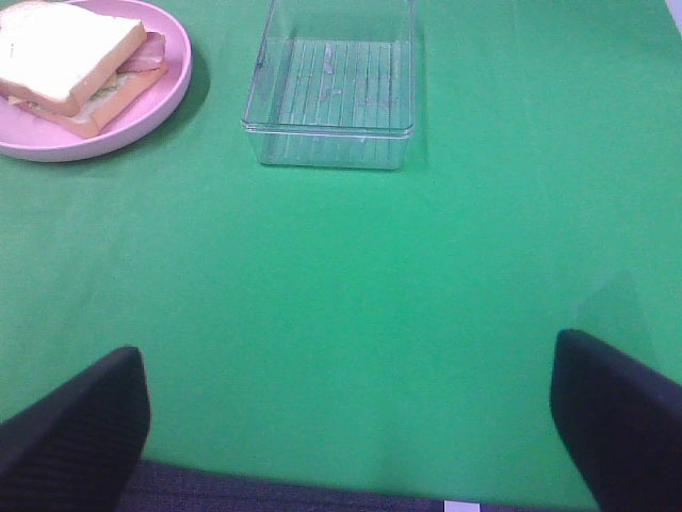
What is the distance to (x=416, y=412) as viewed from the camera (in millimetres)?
325

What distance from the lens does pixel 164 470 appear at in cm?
31.0

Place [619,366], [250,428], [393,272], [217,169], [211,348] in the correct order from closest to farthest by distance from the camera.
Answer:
[619,366] < [250,428] < [211,348] < [393,272] < [217,169]

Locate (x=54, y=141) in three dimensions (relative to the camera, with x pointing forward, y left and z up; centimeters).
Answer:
(44.9, 23.9, 7.9)

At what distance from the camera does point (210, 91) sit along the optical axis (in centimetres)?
49.4

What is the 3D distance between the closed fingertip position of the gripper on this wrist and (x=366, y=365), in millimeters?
228

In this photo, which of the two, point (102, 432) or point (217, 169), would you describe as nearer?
point (102, 432)

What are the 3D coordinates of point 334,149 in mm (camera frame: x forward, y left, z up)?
(423, 6, 69)

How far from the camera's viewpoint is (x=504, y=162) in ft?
1.444

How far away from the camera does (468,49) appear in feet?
1.721

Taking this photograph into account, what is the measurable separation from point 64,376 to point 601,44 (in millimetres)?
543

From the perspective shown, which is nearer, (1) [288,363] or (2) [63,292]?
(1) [288,363]

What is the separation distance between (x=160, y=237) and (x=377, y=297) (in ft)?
0.556

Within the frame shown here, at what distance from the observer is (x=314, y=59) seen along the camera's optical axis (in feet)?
1.694

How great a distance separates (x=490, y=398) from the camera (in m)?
0.330

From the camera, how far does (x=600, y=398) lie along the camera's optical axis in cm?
10.1

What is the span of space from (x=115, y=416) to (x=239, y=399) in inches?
9.38

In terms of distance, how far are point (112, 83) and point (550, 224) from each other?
375 mm

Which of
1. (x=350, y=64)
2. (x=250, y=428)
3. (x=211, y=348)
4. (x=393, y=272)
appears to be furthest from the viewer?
(x=350, y=64)

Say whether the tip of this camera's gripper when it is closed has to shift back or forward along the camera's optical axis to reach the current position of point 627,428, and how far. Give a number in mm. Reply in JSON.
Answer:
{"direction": "back", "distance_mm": 27}

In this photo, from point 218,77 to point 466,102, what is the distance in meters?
0.231

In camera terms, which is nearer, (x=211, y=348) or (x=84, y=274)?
(x=211, y=348)

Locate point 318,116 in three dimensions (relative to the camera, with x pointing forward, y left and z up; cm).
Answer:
(47.0, 2.0, 10.5)

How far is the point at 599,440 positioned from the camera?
10.2 centimetres

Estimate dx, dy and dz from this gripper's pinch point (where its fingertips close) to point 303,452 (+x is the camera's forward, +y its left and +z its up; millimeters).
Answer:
(193, 22, -95)

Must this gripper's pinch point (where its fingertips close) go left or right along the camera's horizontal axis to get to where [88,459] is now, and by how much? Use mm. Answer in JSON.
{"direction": "left", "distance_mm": 44}

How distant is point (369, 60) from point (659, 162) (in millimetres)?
267
